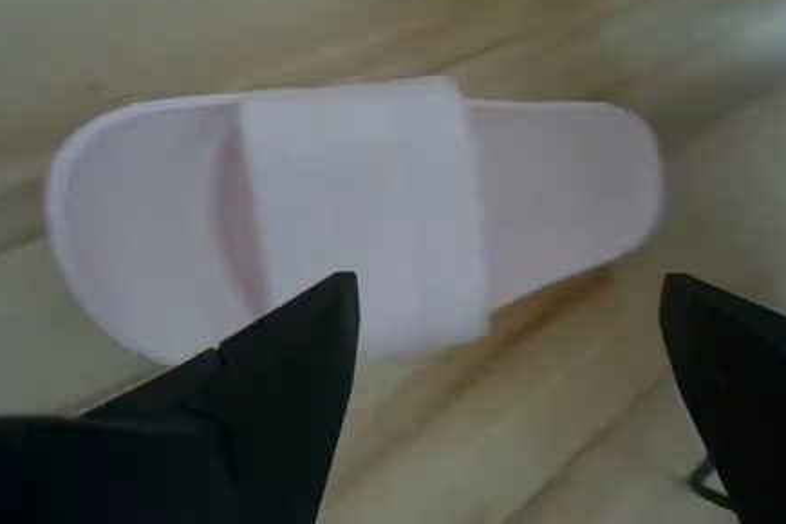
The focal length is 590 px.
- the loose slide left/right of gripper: Left.
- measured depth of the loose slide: 18.1 centimetres.
